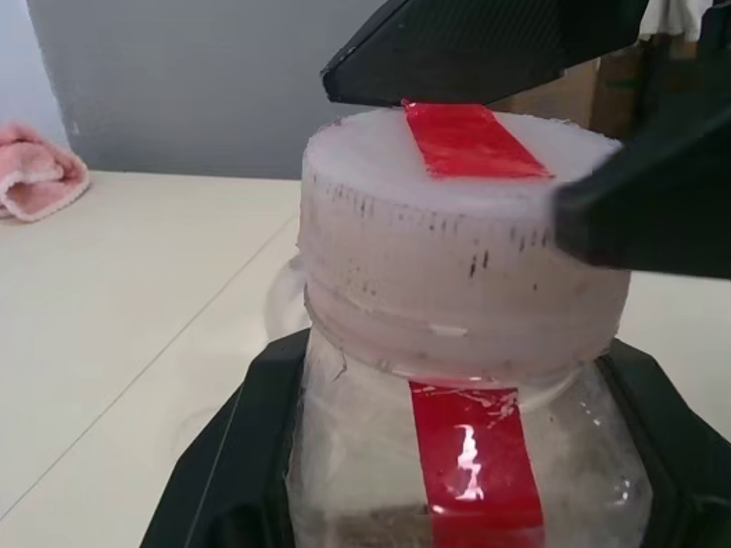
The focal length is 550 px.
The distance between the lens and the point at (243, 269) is 436 millimeters.
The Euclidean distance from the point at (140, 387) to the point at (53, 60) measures 577 millimeters.
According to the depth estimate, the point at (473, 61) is 98 millimeters from the camera.
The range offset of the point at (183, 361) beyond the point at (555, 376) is 273 millimeters.
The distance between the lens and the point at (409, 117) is 82 millimeters.
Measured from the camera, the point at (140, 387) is 314 millimeters away.
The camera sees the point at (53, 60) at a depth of 707 millimeters.
